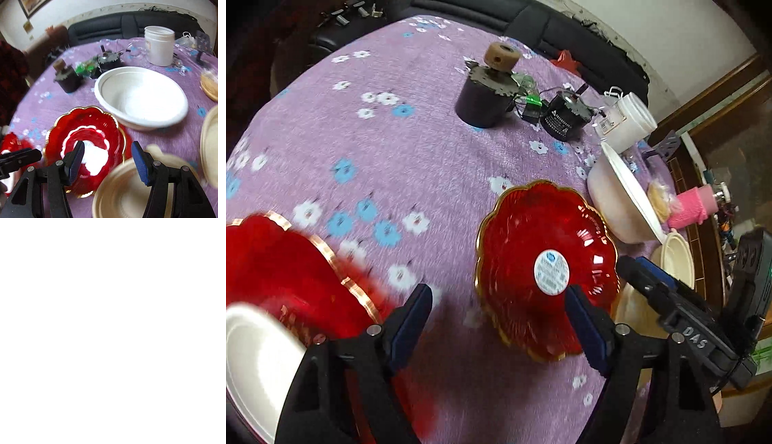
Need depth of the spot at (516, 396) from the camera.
approximately 5.8 in

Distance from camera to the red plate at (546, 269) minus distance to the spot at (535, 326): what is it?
approximately 1.2 in

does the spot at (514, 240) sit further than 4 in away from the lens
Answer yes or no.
yes

